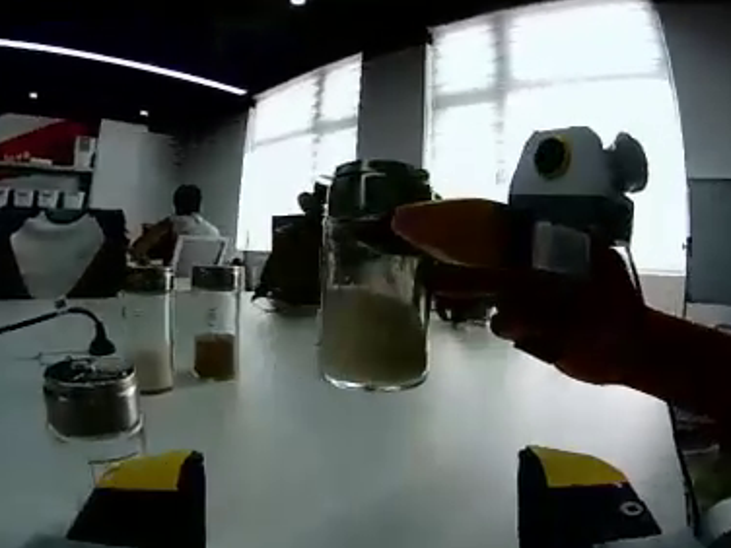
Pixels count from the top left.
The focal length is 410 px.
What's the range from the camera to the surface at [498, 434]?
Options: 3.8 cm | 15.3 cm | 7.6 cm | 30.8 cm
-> 30.8 cm
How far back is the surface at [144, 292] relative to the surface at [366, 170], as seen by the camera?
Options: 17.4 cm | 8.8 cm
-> 17.4 cm
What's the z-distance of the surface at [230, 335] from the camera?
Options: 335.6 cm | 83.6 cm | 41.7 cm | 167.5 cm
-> 41.7 cm
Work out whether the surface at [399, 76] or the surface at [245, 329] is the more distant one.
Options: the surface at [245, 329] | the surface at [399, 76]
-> the surface at [399, 76]
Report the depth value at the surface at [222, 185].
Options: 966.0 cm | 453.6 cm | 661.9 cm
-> 453.6 cm
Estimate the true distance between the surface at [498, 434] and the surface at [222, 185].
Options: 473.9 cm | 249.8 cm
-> 473.9 cm
